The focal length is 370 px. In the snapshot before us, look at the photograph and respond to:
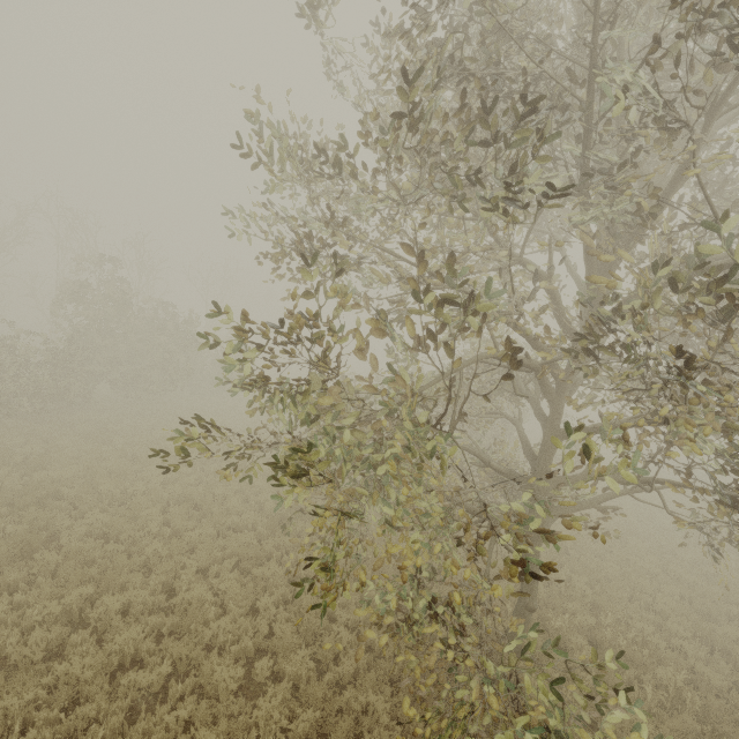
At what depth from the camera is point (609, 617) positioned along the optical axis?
9.66 meters

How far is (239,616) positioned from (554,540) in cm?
769

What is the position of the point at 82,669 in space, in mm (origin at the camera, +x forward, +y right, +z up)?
(6328, -4914, -5132)

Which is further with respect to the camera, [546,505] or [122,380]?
[122,380]

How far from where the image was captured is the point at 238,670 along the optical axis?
6590mm

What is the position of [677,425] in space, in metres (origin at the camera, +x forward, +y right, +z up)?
(3.25, 2.71, -0.49)

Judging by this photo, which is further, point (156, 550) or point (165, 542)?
point (165, 542)

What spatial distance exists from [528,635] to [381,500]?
251cm

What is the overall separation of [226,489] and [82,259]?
14327mm

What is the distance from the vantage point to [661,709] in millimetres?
7570

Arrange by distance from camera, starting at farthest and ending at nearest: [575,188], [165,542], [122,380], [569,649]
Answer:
[122,380] > [165,542] > [569,649] > [575,188]

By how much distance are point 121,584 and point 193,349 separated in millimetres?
14434

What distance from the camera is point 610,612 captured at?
999cm

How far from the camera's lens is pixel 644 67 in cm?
629

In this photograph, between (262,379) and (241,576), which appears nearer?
(262,379)

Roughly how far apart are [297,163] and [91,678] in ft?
29.1

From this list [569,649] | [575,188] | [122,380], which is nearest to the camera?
[575,188]

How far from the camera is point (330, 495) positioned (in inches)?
160

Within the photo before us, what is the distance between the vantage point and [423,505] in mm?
5023

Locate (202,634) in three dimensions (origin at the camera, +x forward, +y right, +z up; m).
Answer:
(7.38, -3.33, -5.29)
